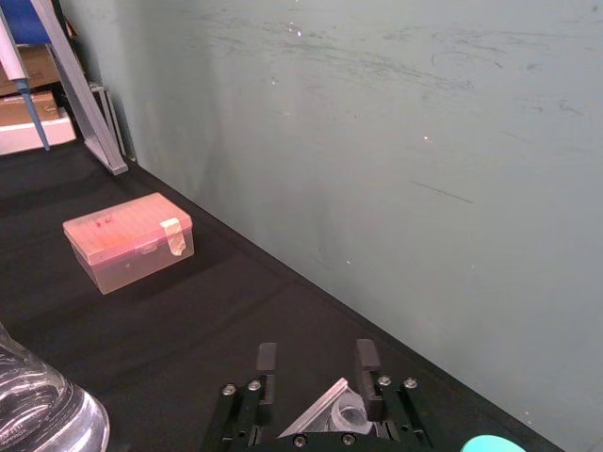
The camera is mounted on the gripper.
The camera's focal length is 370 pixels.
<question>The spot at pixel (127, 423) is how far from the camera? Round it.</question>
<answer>12 in.</answer>
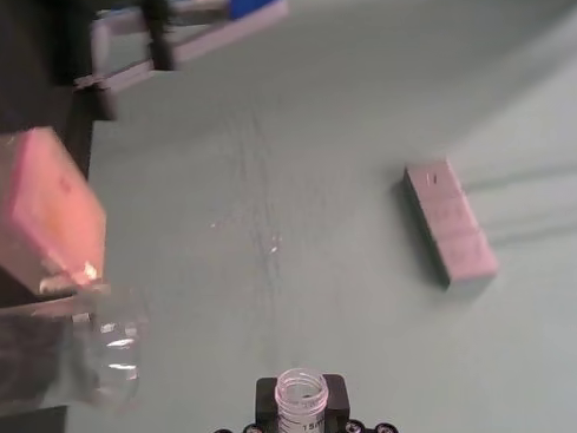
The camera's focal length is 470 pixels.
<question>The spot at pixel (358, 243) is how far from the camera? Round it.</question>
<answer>34 in.</answer>
